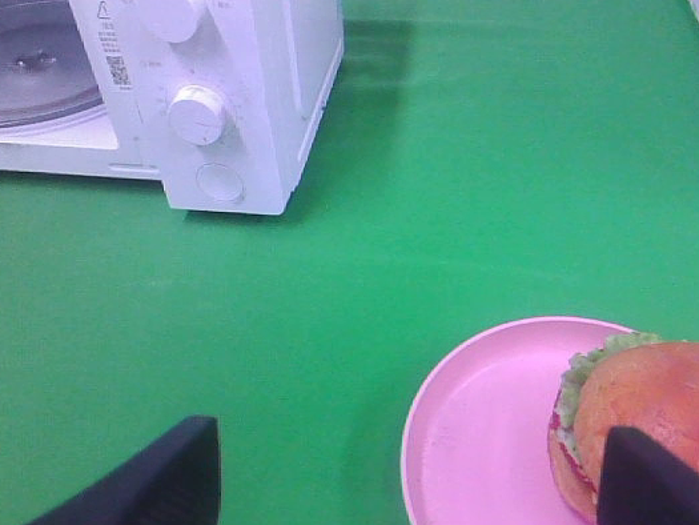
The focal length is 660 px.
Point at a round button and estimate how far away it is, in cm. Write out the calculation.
Pixel: (220, 181)
Endpoints: (197, 183), (242, 183)
Apparent size = 242 - 197 = 45 px
Real size: about 3.5 cm
Distance = focal length * real size / apparent size = 660 * 3.5 / 45 = 51.3 cm
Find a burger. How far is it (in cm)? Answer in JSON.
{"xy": [678, 391], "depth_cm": 29.9}
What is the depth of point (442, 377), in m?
0.407
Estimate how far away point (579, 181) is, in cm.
59.1
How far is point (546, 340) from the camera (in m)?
0.437
